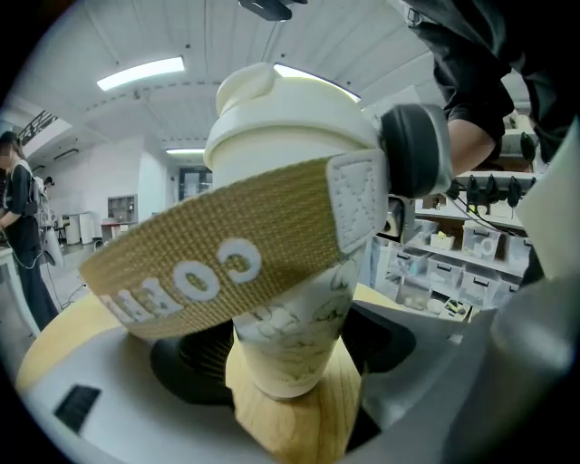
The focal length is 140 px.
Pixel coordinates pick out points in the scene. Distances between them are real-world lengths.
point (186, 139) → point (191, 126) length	75 cm
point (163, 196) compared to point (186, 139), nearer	point (186, 139)
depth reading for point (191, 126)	235 cm
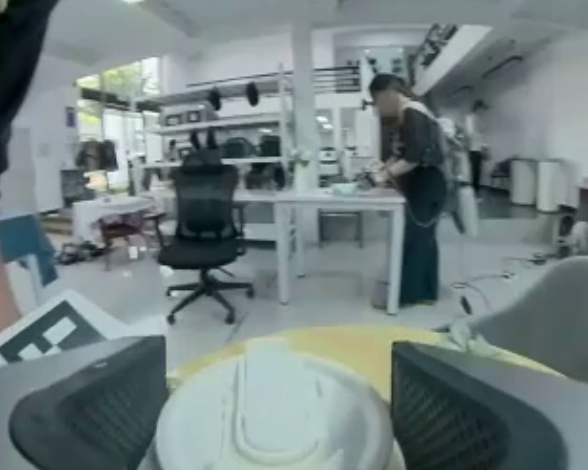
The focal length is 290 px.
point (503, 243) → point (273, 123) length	307 cm
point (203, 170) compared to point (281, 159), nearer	point (203, 170)
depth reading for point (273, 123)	314 cm
